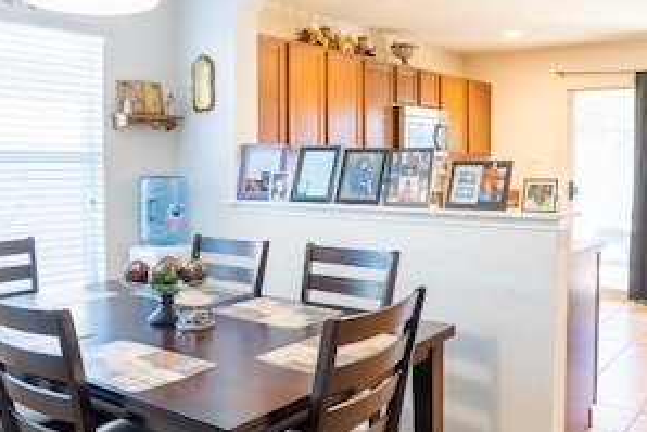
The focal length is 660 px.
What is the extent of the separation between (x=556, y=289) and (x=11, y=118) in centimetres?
273

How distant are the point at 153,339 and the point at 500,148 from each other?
18.6 feet

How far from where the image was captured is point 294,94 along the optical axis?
178 inches

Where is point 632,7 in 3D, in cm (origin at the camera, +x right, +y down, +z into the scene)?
(229, -154, 476)

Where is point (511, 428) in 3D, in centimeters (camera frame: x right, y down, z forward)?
(80, 90, 286)

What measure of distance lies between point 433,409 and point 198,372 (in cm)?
89

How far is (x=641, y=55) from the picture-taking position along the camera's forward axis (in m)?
6.06

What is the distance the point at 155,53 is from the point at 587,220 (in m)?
4.67

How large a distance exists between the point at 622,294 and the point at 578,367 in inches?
147

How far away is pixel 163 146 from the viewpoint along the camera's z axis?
411 cm

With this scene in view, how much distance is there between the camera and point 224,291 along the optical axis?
292 cm

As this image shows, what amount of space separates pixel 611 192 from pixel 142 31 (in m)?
4.74

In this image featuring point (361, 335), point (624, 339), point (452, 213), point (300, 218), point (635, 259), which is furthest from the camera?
point (635, 259)

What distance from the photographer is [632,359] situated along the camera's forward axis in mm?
4409

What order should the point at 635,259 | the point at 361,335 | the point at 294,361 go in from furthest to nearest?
the point at 635,259 > the point at 294,361 > the point at 361,335

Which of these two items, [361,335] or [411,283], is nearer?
[361,335]

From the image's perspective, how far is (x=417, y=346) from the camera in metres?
2.09

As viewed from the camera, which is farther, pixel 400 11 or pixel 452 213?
pixel 400 11

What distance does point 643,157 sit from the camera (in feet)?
19.5

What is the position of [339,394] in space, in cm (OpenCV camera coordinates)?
(4, 42, 161)

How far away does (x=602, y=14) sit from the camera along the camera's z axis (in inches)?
197

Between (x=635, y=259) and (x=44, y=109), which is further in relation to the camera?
(x=635, y=259)

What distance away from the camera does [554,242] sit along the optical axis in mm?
2655
